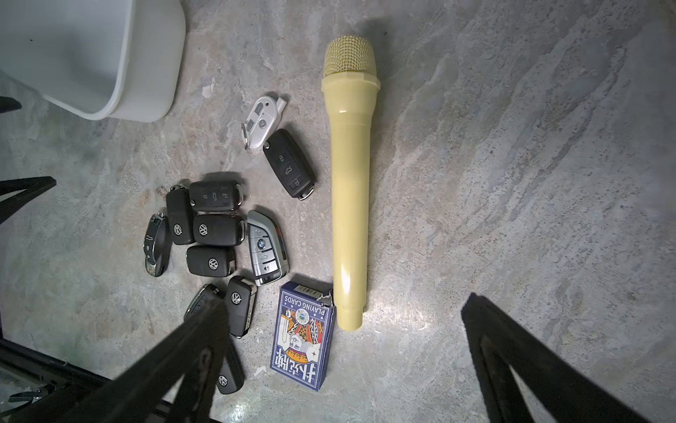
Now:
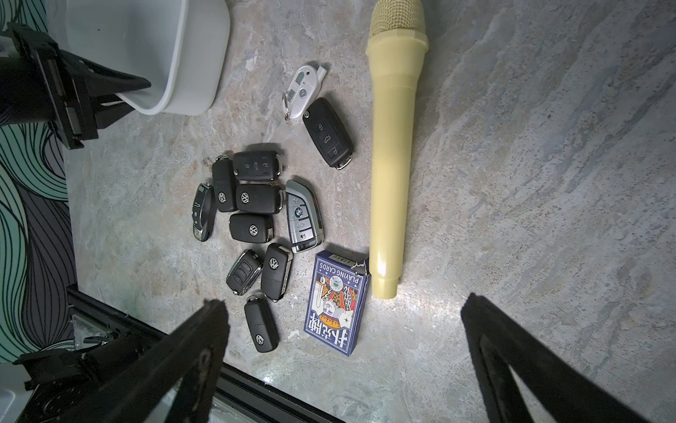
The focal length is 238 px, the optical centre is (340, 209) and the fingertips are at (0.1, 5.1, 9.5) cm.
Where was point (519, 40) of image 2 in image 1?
[462, 83]
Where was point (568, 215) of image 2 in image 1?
[512, 241]
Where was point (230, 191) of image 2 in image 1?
[186, 222]
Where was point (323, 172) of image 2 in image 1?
[286, 201]
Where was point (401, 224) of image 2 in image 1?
[363, 251]
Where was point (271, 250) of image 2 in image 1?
[233, 284]
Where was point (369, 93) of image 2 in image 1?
[328, 126]
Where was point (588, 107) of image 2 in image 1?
[522, 144]
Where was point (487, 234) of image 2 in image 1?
[444, 260]
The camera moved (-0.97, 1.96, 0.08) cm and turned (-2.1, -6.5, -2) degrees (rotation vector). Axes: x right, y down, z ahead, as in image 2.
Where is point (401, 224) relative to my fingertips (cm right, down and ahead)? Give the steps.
In image 1: (363, 251)
Lens distortion: small, but non-square pixels can throw off triangulation
Estimated depth ≈ 21.4 cm
Right of the camera ≈ 5.6 cm
Down from the camera ≈ 1.2 cm
From the fingertips = (right, down, depth) − fingertips = (5.6, 1.2, 21.4) − (0.1, 5.1, 9.5) = (5.5, -3.9, 11.9) cm
Would the fingertips close on that exact spot? no
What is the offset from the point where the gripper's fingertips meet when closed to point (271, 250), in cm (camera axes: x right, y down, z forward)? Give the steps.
In image 1: (233, 284)
Lens distortion: small, but non-square pixels can throw off triangulation
Estimated depth ≈ 28.2 cm
Right of the camera ≈ -8.2 cm
Down from the camera ≈ 4.5 cm
From the fingertips = (right, down, depth) − fingertips = (-8.2, 4.5, 28.2) − (0.1, 5.1, 9.5) = (-8.3, -0.6, 18.7) cm
Would the fingertips close on that exact spot? no
